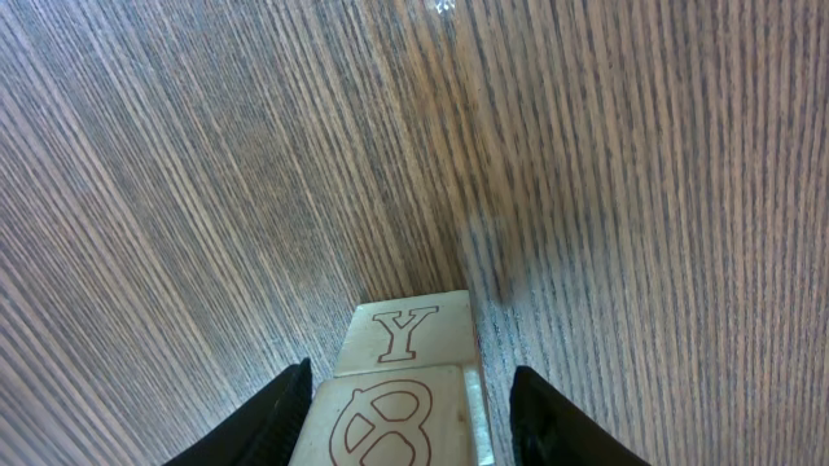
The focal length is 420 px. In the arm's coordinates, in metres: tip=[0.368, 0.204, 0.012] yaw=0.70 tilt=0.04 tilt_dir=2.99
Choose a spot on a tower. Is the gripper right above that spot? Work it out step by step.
Tower: pixel (404, 390)
Going straight down, the gripper lands at: (412, 328)
Error right in the image ≈ -0.001 m
Error up in the image ≈ 0.011 m, after correcting for the viewing angle (in raw pixels, the point is below the landing spot)
Image right, in the arm's axes = (cos(yaw), sin(yaw)) = (cos(0.70), sin(0.70)) = (0.765, 0.644)
Image up, in the arm's axes = (-sin(yaw), cos(yaw)) = (-0.644, 0.765)
Move = error right × image right + error up × image up = -0.001 × (0.765, 0.644) + 0.011 × (-0.644, 0.765) = (-0.008, 0.008) m
Goal = tip + move = (0.368, 0.204) + (-0.008, 0.008) = (0.360, 0.212) m
Distance to move = √((-0.008)² + 0.008²) = 0.011 m
Lined up (within 0.02 m)? 0.011 < 0.02, so yes
